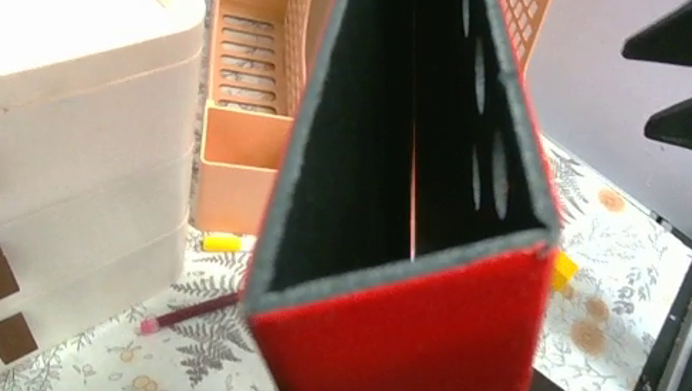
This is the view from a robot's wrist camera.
I need the actual distance from point (334, 304) to point (326, 110), not the on-screen one. Give it in cm. Return JSON.
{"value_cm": 2.7}
Find which of point (667, 307) and point (334, 304) lies farther from the camera. Return JSON.
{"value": "point (667, 307)"}
Kindly provide the distance between point (667, 307) and point (662, 336). Give it in cm. Return JSON.
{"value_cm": 4.1}
